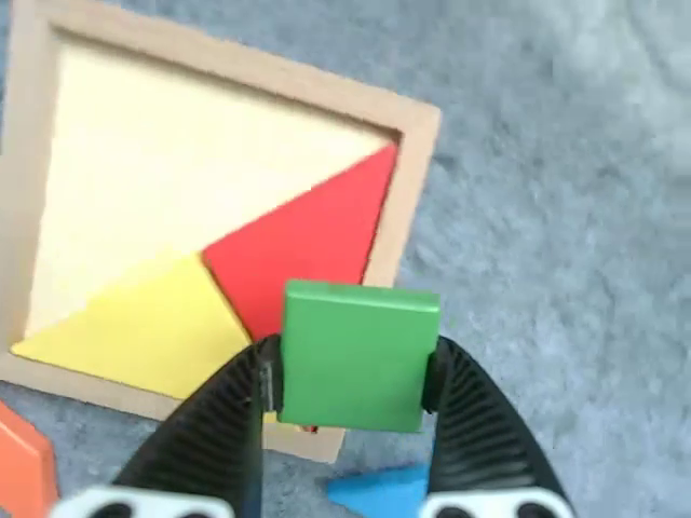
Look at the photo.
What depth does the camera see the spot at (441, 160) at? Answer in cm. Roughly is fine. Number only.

15

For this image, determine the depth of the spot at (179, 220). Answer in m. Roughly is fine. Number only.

0.15

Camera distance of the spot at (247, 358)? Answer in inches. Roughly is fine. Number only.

4

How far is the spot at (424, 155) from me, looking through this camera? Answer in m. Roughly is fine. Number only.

0.15

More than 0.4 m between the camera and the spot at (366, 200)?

no

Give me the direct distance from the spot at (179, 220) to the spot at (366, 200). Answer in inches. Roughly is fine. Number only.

2

